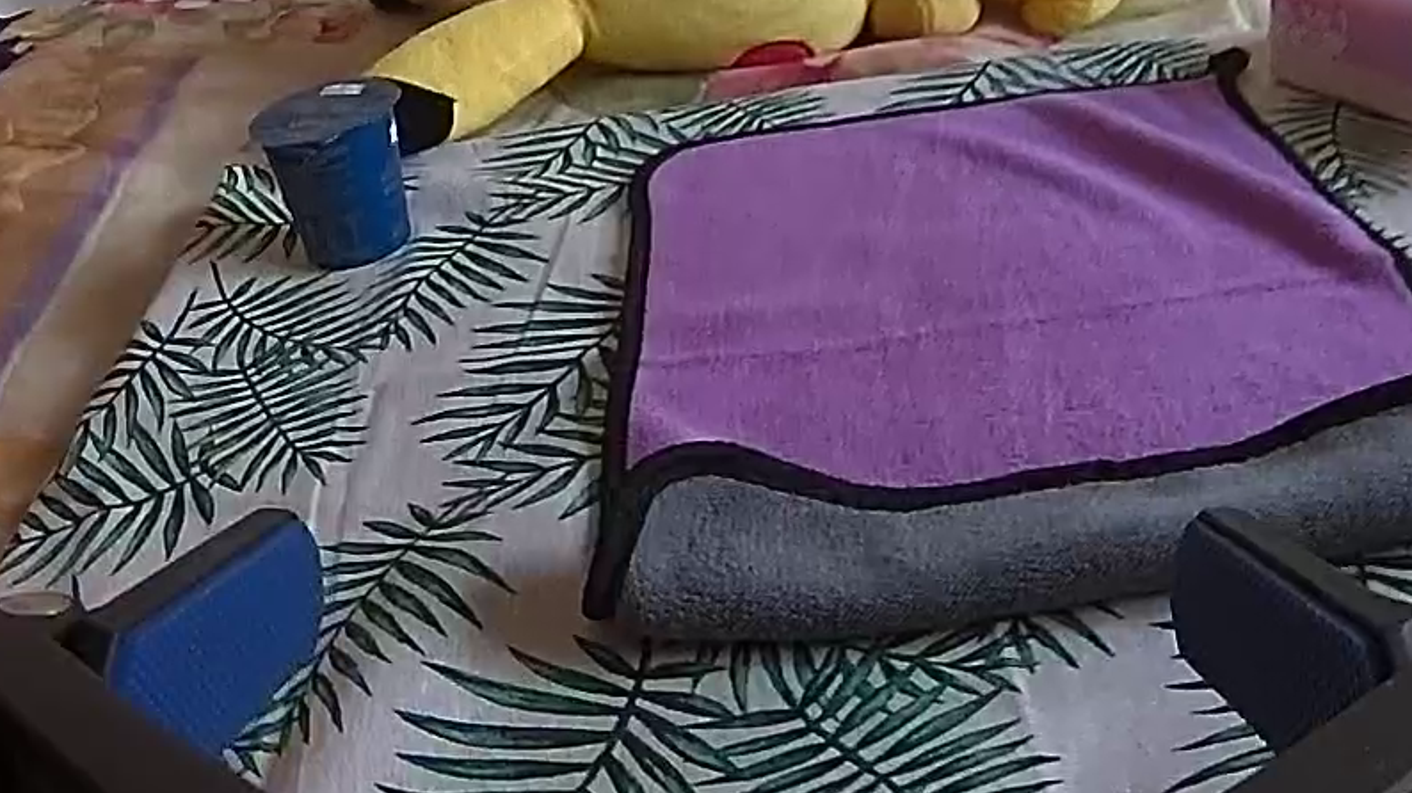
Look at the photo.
To get the blue cup out of the picture by the longest sideways route, do I slide it left or right?

right

Where would the blue cup land, bottom or top, once the image is given a quarter-turn clockwise?

top

